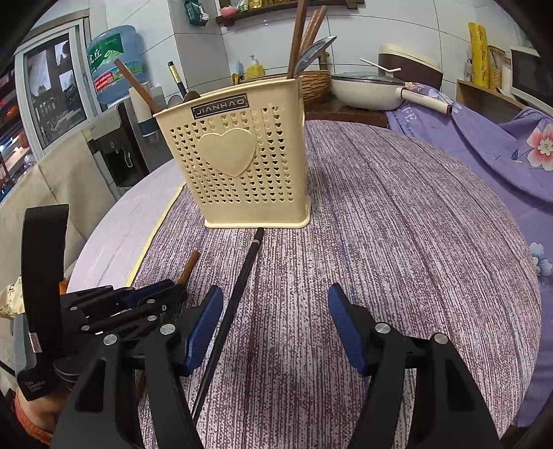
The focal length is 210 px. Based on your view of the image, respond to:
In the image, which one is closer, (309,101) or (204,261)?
(204,261)

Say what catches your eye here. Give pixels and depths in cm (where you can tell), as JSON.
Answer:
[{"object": "black chopstick", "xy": [238, 290], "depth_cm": 18.7}, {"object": "water dispenser", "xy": [114, 138]}, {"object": "pot", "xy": [366, 90], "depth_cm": 52.5}, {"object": "floral purple cover", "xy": [501, 145]}, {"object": "holder", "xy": [238, 166], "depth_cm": 19.0}]

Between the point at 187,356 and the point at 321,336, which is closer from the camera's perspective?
the point at 187,356

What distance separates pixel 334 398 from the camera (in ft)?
0.36

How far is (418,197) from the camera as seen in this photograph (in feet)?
0.80

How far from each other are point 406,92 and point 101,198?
142.2 centimetres

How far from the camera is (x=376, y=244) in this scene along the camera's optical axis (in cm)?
19.9

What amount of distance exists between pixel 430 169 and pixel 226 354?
0.40m

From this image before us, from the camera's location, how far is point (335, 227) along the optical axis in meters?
0.23

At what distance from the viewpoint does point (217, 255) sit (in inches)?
8.87

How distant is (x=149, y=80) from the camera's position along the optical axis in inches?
27.54

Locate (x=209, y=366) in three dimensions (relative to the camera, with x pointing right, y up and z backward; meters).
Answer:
(-0.052, -0.104, -0.136)

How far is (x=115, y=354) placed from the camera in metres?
0.05

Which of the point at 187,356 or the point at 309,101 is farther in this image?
the point at 309,101

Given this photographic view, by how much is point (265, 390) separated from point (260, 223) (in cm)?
17.4

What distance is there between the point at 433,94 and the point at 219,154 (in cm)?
72.2

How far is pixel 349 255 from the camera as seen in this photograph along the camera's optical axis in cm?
19.8

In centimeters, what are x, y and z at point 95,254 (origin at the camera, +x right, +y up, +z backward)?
(-31.4, -3.7, -26.8)
